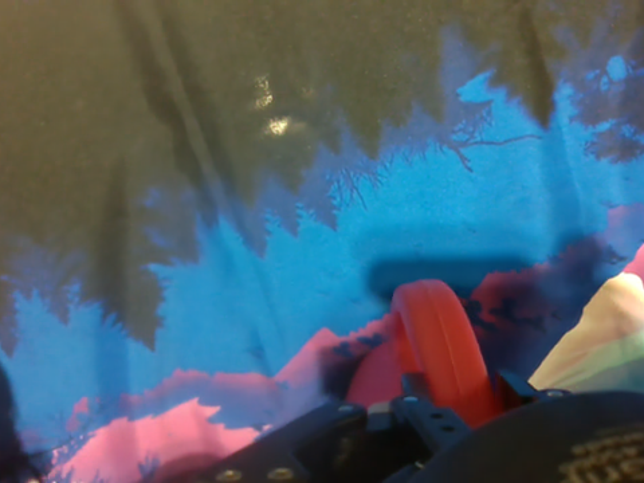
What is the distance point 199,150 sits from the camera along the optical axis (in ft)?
1.213

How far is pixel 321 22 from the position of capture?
36.4 centimetres

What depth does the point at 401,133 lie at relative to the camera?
0.371 m

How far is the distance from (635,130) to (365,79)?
0.172 meters

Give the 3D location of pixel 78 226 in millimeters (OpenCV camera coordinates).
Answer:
(-146, -9, 375)

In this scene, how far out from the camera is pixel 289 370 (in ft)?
1.261

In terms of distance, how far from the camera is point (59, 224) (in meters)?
0.375

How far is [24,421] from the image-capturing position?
38.8cm

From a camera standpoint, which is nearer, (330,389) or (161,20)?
(161,20)

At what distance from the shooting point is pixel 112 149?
370 mm

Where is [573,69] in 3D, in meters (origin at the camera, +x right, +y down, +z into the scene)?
(0.155, -0.106, 0.367)

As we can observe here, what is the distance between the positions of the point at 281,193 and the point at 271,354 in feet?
0.332

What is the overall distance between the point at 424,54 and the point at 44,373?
30.3cm

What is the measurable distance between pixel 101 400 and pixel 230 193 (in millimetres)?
151

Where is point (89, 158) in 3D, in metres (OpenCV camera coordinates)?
(-0.138, -0.049, 0.370)

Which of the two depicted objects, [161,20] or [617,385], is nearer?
[161,20]

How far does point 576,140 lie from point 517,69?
0.058 metres

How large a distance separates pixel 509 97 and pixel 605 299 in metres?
0.144

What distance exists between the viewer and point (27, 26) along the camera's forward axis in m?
0.361

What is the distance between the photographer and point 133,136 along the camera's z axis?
36.9cm
